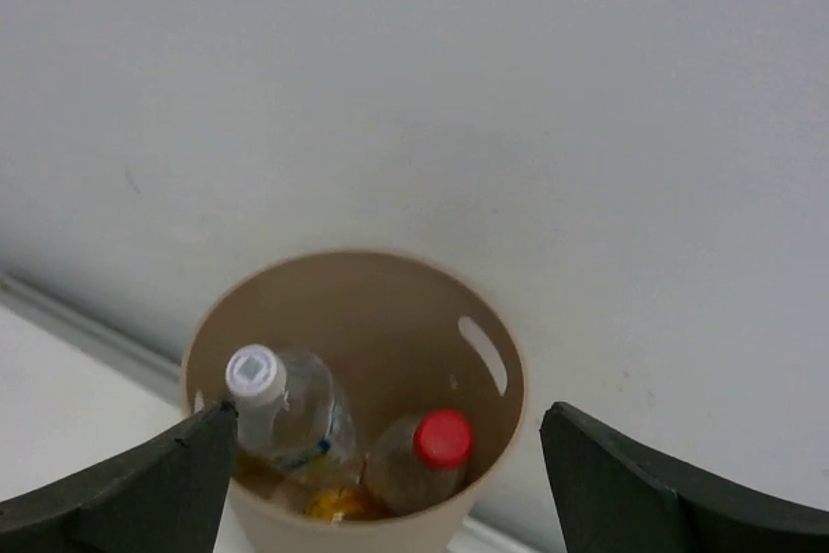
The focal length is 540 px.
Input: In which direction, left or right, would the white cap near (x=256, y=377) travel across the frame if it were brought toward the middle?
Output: right
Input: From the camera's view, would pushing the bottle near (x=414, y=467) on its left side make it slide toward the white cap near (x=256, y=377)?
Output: no
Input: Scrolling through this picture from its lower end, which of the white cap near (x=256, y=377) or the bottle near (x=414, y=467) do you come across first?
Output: the bottle
